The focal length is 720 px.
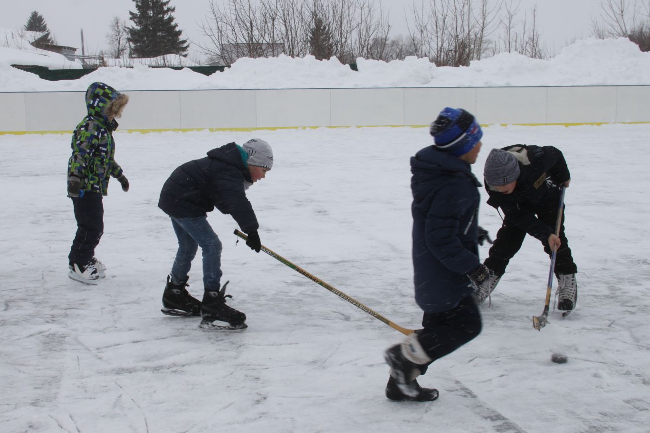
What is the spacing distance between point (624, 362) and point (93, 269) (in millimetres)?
3368

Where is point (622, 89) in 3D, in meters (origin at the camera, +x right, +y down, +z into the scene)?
(7.21, -3.10, 17.69)

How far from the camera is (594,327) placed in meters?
3.98

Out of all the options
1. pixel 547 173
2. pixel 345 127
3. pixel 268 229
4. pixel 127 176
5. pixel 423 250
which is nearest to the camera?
pixel 423 250

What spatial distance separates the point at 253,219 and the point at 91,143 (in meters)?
1.71

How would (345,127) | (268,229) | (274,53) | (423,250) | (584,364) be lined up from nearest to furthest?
(423,250)
(584,364)
(268,229)
(345,127)
(274,53)

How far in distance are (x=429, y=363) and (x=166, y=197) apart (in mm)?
1776

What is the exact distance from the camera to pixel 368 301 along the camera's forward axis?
14.7ft

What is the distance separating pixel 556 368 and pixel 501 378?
305 mm

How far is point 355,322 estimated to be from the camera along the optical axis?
4.10m

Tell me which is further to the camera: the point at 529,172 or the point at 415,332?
the point at 529,172

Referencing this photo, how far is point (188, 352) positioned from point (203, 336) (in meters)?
0.28

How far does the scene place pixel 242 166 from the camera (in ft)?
11.8

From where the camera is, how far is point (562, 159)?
13.6 ft

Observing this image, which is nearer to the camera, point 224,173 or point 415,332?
point 415,332

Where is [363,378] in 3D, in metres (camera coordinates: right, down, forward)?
(0.17, 0.74, 3.27)

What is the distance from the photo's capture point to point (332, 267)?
17.4ft

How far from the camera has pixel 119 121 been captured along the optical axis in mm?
16546

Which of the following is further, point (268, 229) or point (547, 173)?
point (268, 229)

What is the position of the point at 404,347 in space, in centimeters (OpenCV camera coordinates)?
(32, 52, 286)

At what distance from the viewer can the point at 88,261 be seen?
4.90 meters

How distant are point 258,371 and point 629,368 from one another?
1.73m

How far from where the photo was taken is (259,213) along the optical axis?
7484mm
